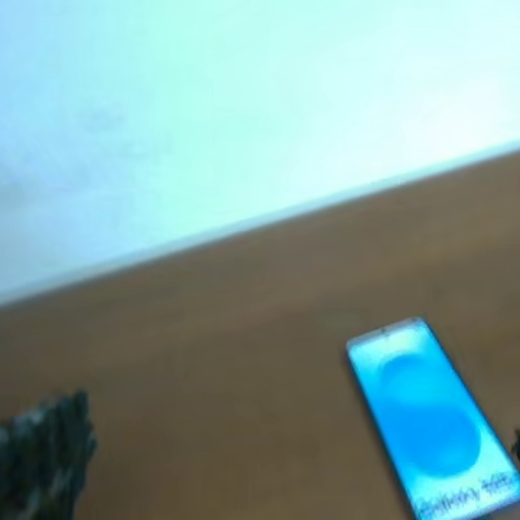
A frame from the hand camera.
How far left/right must the TCP travel to sit in line with the phone seen at column 460, row 475 (meters)? A rough figure will do. Use signs: + is left.
=> -0.10
Suppose you drive the end effector forward by 0.4 m. Would you still come up short of the phone seen at column 460, row 475?
=> no
